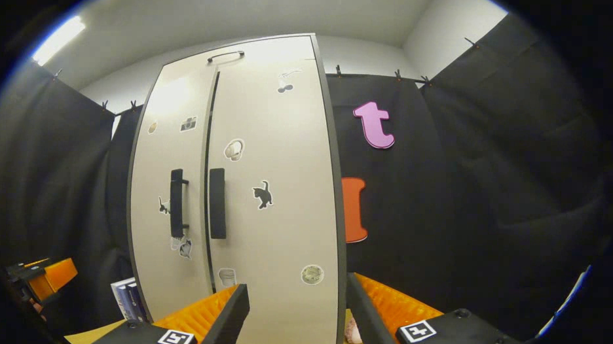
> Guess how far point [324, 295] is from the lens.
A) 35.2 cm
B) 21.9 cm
A)
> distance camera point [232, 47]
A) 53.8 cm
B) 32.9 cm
A)
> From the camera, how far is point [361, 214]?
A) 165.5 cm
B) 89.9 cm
B)
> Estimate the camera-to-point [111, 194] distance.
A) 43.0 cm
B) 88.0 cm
B)
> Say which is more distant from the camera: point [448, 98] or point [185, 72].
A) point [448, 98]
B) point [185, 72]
A)
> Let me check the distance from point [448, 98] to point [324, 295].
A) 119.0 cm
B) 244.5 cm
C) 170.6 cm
A)
